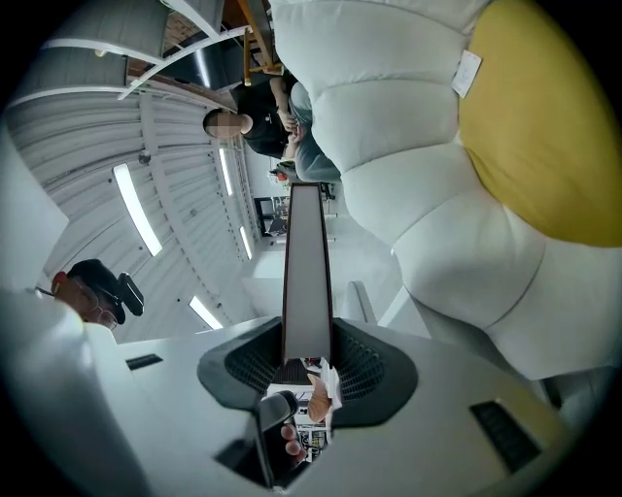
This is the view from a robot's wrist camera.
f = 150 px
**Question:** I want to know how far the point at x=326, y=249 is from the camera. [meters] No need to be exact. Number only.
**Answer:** 0.1

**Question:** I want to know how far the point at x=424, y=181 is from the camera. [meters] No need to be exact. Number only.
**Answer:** 0.2

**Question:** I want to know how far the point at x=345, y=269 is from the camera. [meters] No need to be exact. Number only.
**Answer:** 2.0

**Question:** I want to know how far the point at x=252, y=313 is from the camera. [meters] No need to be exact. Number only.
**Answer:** 5.4

